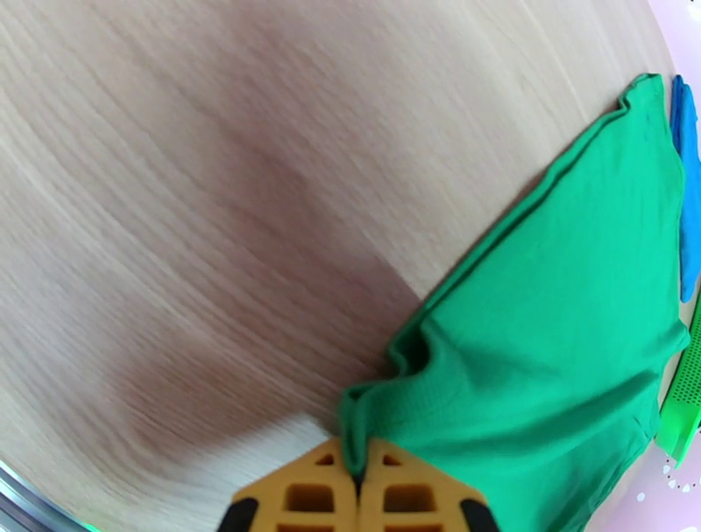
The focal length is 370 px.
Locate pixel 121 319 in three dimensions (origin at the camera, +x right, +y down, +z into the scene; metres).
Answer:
(-0.056, 0.011, 0.073)

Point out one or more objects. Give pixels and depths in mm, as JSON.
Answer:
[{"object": "green cloth", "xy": [542, 333], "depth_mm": 147}]

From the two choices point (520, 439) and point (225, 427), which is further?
point (520, 439)

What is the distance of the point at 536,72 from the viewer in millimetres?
126

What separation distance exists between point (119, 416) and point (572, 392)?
21.7 centimetres

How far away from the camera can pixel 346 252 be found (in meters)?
0.098

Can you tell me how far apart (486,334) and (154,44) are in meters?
0.140

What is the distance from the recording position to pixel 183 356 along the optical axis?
8.2 centimetres

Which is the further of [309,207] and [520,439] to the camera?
[520,439]

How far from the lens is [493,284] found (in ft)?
0.417

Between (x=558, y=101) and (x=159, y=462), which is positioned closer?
(x=159, y=462)

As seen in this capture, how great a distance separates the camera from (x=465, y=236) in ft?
0.386

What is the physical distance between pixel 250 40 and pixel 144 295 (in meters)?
0.068

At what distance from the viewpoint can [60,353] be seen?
0.216 ft

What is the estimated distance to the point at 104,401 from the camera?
0.073 m

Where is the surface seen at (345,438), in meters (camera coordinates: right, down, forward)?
(-0.002, 0.041, 0.085)

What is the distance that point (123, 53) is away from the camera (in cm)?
6.1

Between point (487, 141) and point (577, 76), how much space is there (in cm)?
9.4
